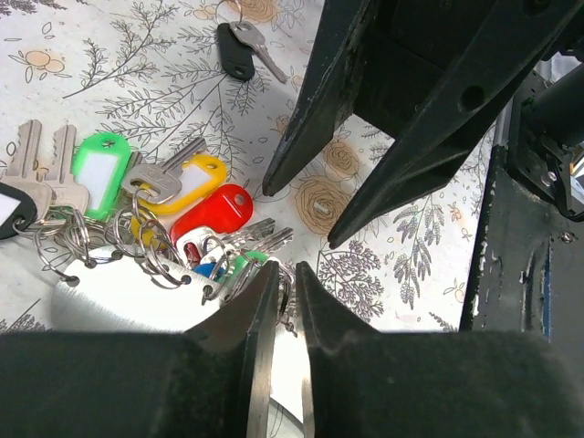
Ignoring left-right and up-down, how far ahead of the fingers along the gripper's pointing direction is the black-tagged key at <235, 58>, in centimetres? 14.3 centimetres or so.
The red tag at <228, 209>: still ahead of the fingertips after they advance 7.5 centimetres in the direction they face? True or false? false
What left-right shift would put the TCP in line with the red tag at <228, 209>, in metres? 0.028 metres left to line up with the red tag at <228, 209>.
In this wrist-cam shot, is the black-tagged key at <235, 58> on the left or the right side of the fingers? That's left.
